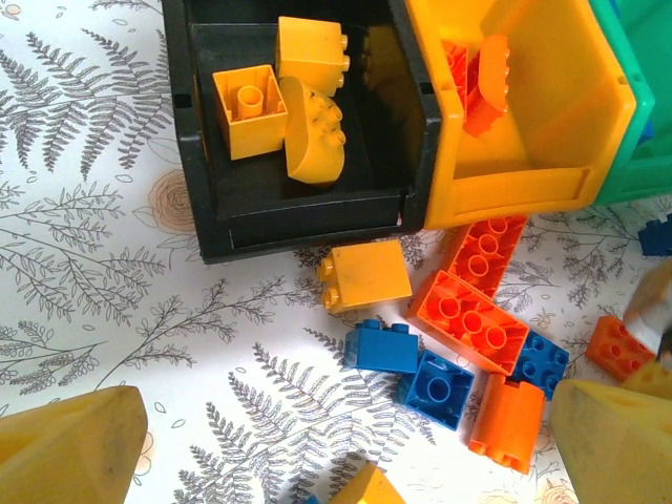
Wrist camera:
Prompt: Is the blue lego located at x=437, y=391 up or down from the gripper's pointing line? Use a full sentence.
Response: In the gripper frame, pointing straight at the blue lego located at x=437, y=391 requires the gripper to move down.

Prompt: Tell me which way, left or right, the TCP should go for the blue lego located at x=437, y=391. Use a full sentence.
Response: The side of the gripper that the blue lego located at x=437, y=391 is on is the right.

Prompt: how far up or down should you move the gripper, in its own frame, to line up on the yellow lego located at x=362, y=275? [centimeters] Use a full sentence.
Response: The up/down move of the end effector in its own frame that lines it up with the yellow lego located at x=362, y=275 is 3.2 cm down.

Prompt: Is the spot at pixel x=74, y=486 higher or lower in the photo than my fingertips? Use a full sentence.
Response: The spot at pixel x=74, y=486 is lower in the photo.

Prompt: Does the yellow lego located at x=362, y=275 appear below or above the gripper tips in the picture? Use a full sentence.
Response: The yellow lego located at x=362, y=275 appears above the gripper tips in the picture.

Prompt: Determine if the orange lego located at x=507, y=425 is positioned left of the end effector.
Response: No

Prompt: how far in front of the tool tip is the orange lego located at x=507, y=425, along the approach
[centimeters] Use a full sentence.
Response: Only counting the approach direction, the orange lego located at x=507, y=425 is forward of the fingertip plane by 8.2 cm.

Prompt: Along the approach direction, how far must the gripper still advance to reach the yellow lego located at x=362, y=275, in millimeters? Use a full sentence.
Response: Only counting the approach direction, the yellow lego located at x=362, y=275 is forward of the fingertip plane by 117 mm.

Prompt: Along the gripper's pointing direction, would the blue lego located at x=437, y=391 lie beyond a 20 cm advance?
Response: No

